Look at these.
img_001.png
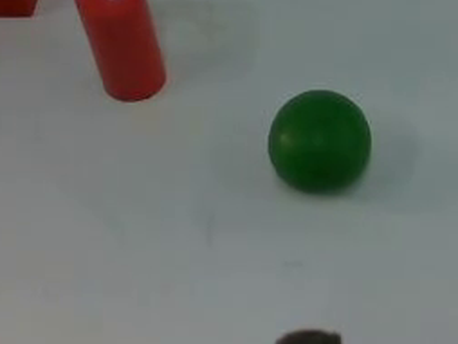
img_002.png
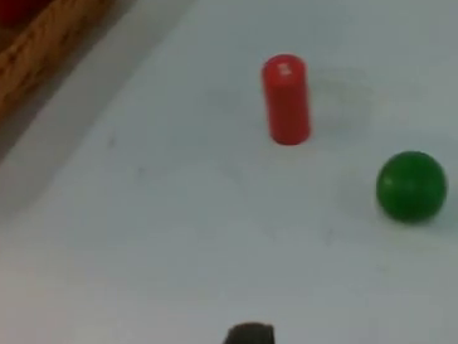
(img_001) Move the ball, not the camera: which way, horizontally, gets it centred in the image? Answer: Left
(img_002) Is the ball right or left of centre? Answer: Right
